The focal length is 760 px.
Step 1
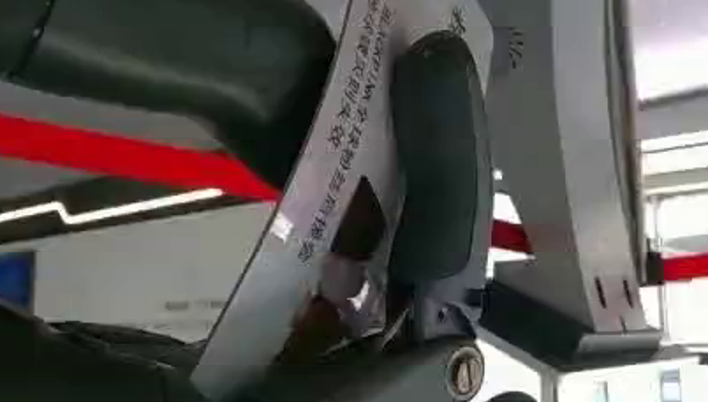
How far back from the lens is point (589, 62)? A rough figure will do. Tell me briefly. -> 1.3 m, roughly.
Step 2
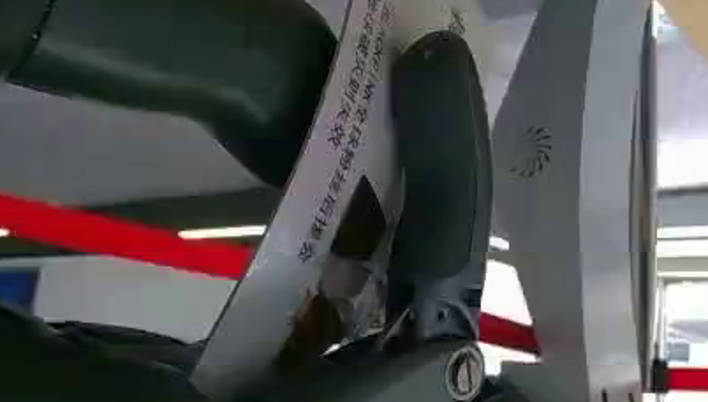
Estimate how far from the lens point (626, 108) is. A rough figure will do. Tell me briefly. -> The camera is 1.3 m from point (626, 108).
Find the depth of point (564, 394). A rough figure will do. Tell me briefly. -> Roughly 1.2 m.
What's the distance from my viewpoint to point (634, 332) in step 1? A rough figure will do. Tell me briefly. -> About 1.2 m.
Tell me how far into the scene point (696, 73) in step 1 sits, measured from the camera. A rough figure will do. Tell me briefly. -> I'd say 2.8 m.
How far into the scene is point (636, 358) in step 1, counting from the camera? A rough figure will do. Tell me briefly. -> 1.2 m.
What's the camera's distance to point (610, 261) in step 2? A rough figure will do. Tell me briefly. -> 1.2 m, roughly.
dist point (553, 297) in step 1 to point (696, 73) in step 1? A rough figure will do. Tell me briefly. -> I'd say 2.0 m.
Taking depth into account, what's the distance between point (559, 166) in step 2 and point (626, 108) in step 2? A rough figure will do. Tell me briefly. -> It comes to 0.2 m.
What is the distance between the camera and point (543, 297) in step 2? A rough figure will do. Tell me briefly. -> Approximately 1.2 m.
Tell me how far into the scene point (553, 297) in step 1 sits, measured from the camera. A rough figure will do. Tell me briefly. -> 1.2 m from the camera.
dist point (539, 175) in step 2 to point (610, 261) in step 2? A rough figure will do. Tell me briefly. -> 0.2 m or so.
